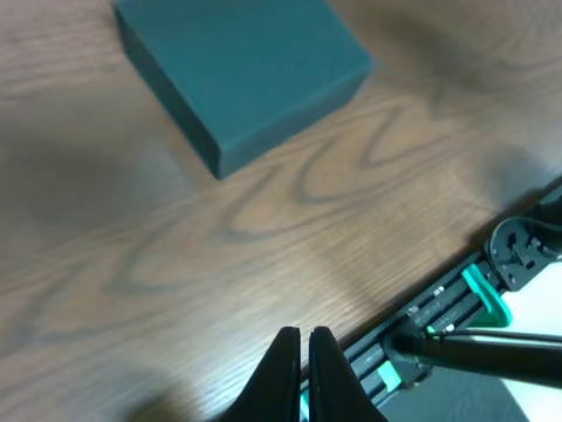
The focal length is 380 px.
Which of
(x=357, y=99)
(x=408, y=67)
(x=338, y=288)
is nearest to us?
(x=338, y=288)

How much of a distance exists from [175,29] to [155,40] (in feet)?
0.074

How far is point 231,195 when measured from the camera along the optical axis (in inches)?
16.59

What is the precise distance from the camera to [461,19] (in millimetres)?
574

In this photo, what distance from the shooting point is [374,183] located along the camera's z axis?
46.3cm

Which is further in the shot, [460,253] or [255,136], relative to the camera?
[460,253]

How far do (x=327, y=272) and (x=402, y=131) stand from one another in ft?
0.707

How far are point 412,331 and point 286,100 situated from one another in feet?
0.894

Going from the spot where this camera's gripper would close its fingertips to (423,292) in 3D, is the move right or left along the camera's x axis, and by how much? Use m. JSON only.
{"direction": "right", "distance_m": 0.155}

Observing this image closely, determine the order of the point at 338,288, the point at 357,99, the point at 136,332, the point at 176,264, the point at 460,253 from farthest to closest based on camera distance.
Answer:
the point at 357,99
the point at 460,253
the point at 338,288
the point at 176,264
the point at 136,332

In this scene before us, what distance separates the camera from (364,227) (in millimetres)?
444

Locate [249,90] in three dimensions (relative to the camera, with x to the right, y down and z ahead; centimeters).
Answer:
(-2.9, -11.5, 36.7)

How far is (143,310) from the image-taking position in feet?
1.224

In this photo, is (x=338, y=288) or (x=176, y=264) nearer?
(x=176, y=264)

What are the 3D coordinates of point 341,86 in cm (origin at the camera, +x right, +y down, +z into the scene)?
(6.4, -13.2, 39.9)

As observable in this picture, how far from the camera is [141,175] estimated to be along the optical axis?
0.407 m

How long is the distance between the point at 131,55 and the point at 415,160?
35.6 cm

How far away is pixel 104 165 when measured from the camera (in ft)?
1.319

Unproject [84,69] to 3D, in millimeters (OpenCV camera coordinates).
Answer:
(-214, -154, 426)

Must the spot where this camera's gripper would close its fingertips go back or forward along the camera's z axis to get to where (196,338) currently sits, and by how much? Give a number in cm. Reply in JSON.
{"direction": "forward", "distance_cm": 28.0}

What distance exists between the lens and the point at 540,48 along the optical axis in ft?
1.953

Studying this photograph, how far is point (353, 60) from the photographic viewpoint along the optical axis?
1.325 ft

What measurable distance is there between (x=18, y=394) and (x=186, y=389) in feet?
0.456

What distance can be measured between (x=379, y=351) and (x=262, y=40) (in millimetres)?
339

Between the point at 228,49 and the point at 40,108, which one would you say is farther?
the point at 40,108

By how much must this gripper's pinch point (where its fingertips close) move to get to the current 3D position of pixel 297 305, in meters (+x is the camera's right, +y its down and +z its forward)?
(0.014, 0.066, 0.309)

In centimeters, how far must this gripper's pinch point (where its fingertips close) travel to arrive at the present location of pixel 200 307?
30.7
